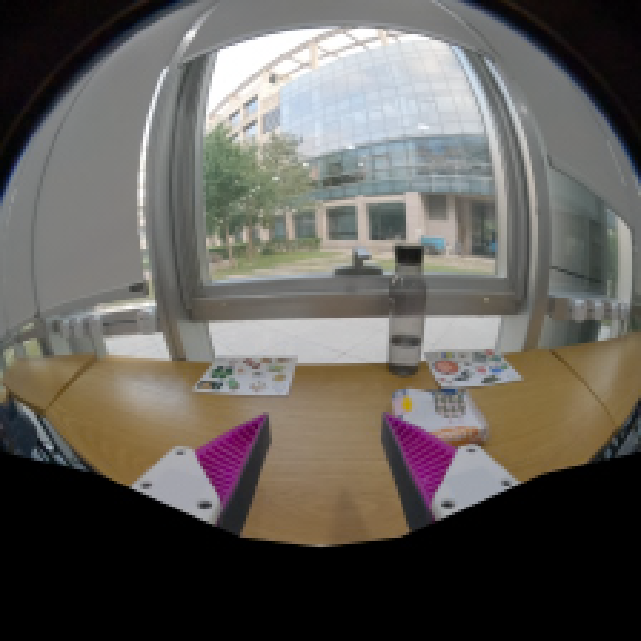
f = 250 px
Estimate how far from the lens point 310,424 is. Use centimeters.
36.9 centimeters.
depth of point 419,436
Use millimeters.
The depth is 112 millimeters.
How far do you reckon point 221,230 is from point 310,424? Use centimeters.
It comes to 50.9 centimeters.
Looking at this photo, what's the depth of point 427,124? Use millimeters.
Estimated at 430 millimeters.
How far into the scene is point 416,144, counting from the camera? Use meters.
Estimated at 0.459 meters.
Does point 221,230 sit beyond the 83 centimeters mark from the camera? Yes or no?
No.
